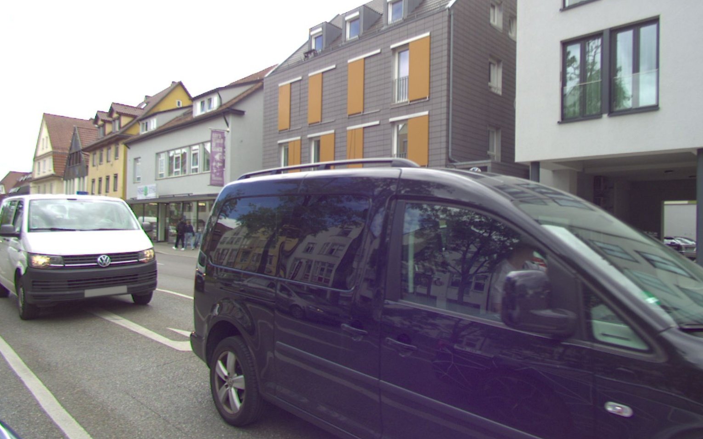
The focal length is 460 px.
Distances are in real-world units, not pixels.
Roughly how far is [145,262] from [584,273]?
6874 mm

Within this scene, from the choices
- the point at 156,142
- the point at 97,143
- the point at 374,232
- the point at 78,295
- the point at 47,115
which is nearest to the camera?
the point at 374,232

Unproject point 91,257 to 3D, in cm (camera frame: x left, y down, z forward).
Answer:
(390, 55, 716)

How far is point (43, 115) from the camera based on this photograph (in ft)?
202

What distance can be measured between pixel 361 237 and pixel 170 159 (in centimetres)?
3454

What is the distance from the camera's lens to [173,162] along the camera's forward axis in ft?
108

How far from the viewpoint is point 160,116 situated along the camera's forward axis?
3599 cm

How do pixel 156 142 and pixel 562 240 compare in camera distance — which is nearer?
pixel 562 240

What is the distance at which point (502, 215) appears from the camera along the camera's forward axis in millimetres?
1975

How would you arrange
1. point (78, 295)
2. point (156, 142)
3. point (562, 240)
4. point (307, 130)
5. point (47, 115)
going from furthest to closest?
point (47, 115) → point (156, 142) → point (307, 130) → point (78, 295) → point (562, 240)

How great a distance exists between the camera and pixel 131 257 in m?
7.54

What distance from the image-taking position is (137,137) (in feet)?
124

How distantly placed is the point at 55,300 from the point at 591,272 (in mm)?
7090

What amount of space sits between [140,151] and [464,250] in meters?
39.2

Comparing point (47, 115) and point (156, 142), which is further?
point (47, 115)

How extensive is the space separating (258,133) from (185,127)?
5.83 m

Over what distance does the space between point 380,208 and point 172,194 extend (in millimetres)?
32855

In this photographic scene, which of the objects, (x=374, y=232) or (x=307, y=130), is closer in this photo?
(x=374, y=232)

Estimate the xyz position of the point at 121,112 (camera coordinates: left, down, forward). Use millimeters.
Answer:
(20617, -9319, 42460)

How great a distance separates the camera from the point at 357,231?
2.42 metres

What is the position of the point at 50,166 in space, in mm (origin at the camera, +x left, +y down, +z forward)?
(37697, -6527, 59873)

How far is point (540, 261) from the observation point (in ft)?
9.81

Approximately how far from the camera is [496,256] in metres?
2.86
